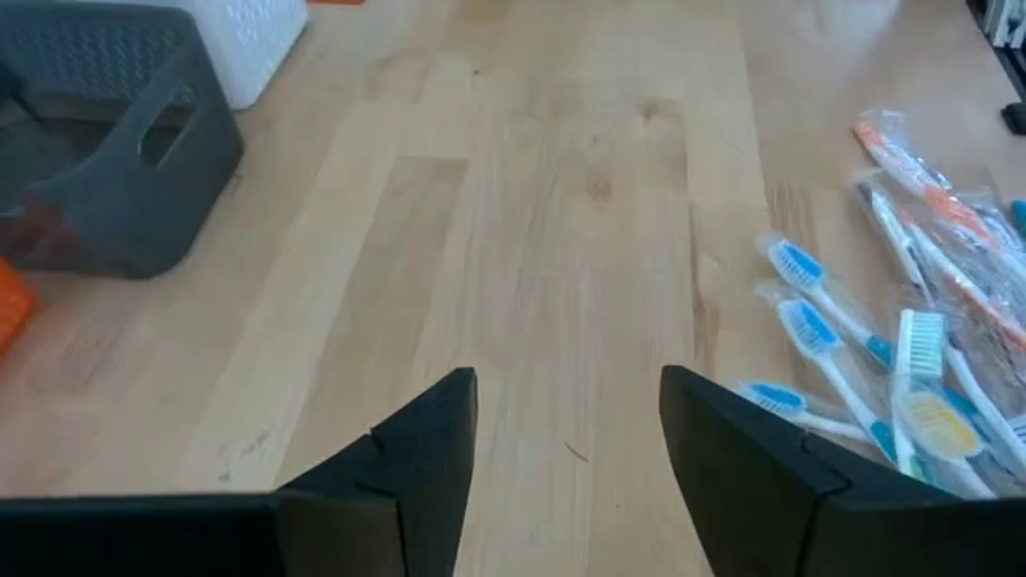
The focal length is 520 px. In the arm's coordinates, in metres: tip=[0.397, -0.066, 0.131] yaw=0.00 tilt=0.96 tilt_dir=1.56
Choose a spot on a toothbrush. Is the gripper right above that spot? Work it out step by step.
Toothbrush: pixel (818, 342)
Going straight down, the gripper lands at: (535, 521)
Error right in the image ≈ 0.131 m
Error up in the image ≈ 0.072 m
Image right, in the arm's axes = (cos(yaw), sin(yaw)) = (cos(0.00), sin(0.00)) = (1.000, 0.000)
Image up, in the arm's axes = (-sin(yaw), cos(yaw)) = (0.000, 1.000)
Move = error right * image right + error up * image up = 0.131 * (1.000, 0.000) + 0.072 * (0.000, 1.000) = (0.131, 0.072) m
Target = tip + move = (0.397, -0.066) + (0.131, 0.072) = (0.528, 0.006) m
Length of the move = sqrt(0.131^2 + 0.072^2) = 0.149 m
Lined up (within 0.02 m)? 0.149 >= 0.02, so no
